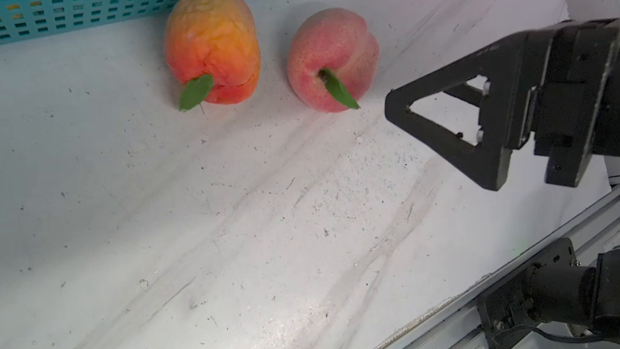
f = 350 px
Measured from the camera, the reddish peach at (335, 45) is 255 millimeters away.
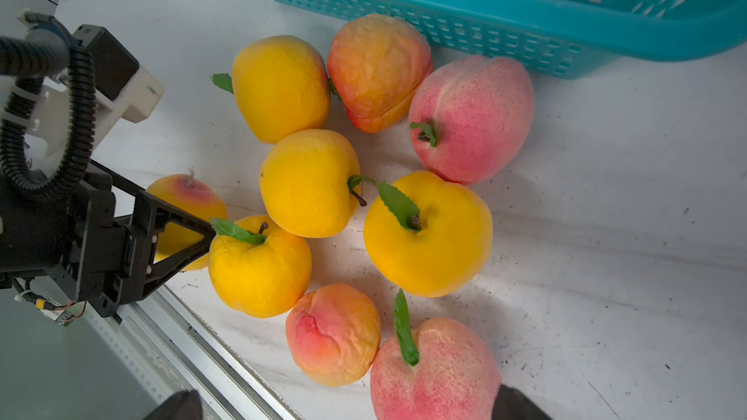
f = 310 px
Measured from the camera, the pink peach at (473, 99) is 167 millimeters away.
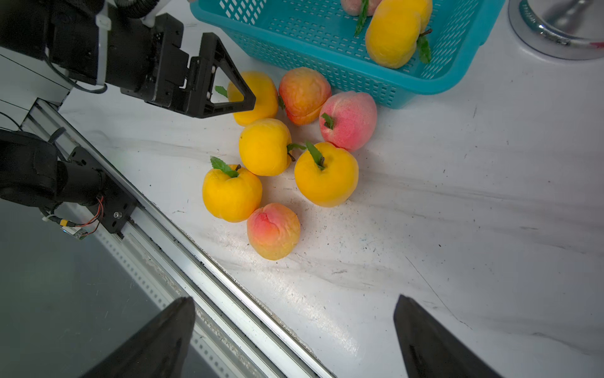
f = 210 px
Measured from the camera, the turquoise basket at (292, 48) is 244 millimeters away.
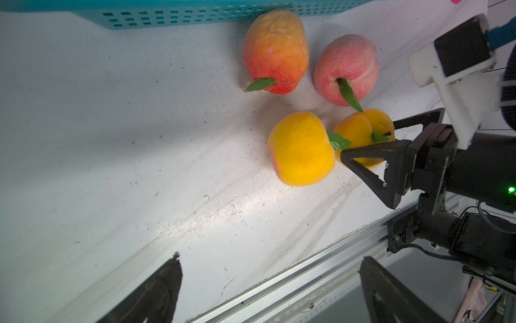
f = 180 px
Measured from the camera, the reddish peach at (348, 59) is 191 millimeters away.
